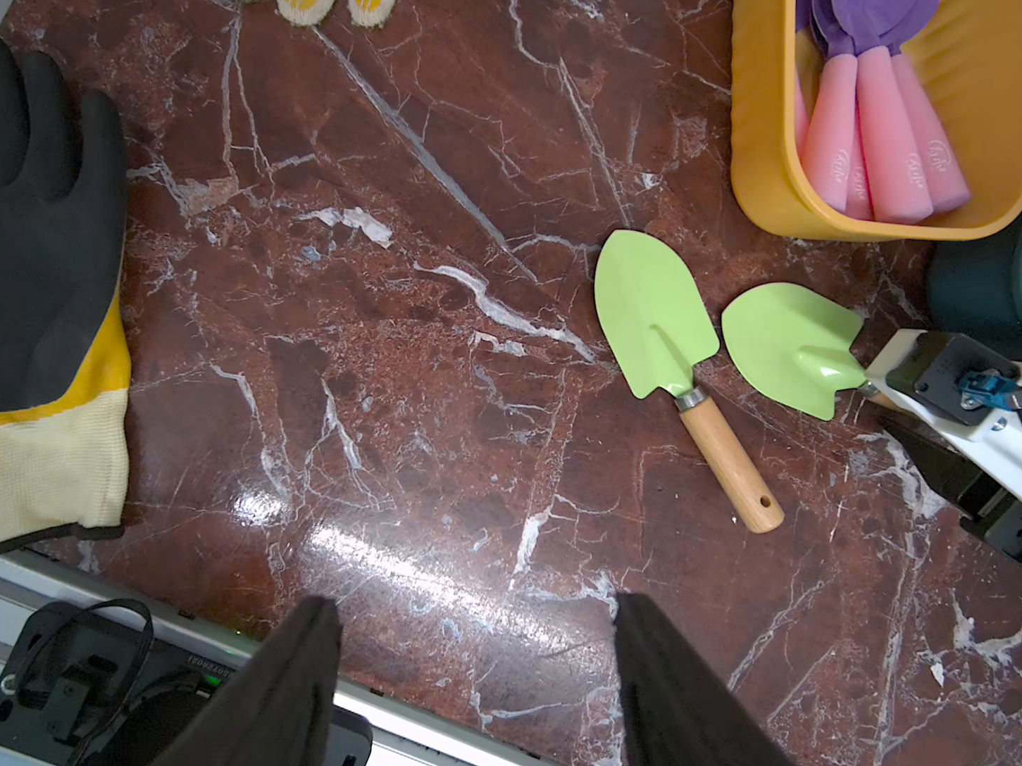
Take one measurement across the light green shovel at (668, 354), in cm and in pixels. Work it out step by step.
Actual size ≈ 17.0 cm
Edge pixels: (617, 231), (728, 496)
Apparent size = √((728 − 617)² + (496 − 231)²) = 287 px
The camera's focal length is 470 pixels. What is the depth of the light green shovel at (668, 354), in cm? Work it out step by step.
Depth = focal length × actual size ÷ apparent size = 470 × 17.0 ÷ 287 = 27.8 cm
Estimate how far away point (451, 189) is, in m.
0.293
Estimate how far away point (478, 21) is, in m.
0.295
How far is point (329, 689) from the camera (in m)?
0.091
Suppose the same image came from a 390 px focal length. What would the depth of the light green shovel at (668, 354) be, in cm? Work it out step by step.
Depth = focal length × actual size ÷ apparent size = 390 × 17.0 ÷ 287 = 23.1 cm
